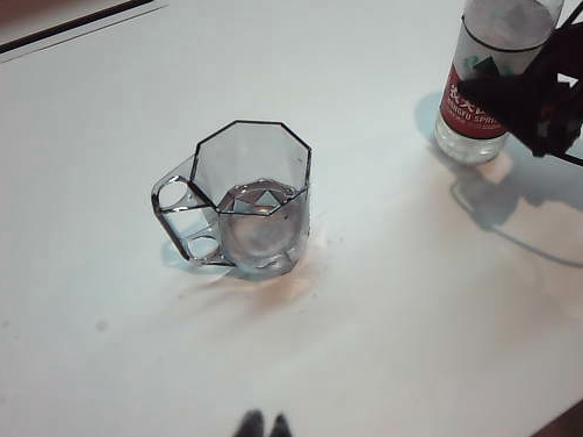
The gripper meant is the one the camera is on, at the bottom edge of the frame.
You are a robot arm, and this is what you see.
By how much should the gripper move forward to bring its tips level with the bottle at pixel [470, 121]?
approximately 35.0 cm
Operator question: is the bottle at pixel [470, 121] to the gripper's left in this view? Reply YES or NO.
NO
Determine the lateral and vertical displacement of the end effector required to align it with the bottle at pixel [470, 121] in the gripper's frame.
right: 12.9 cm; down: 5.5 cm
